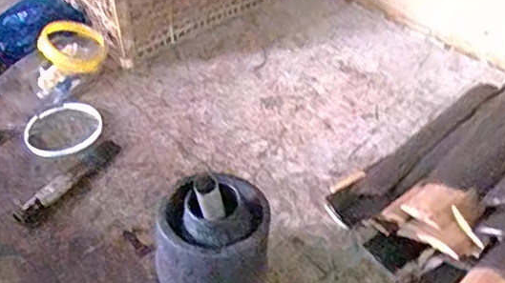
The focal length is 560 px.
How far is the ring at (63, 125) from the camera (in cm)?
76.3
